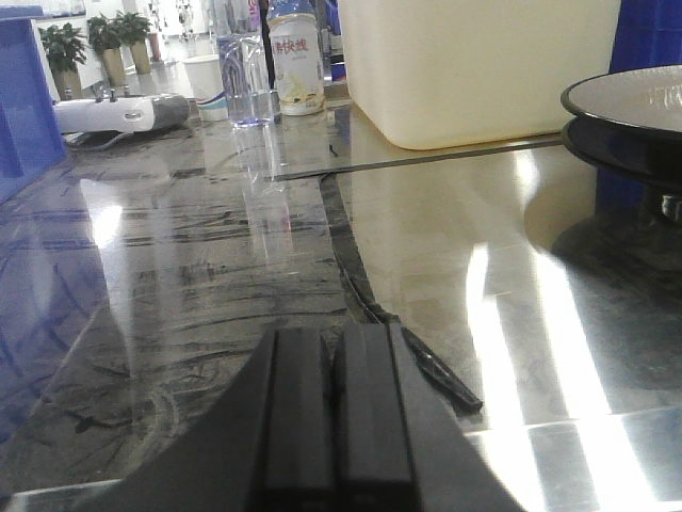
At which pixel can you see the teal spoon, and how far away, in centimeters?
no teal spoon in view

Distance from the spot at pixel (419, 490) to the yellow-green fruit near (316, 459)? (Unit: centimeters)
not in view

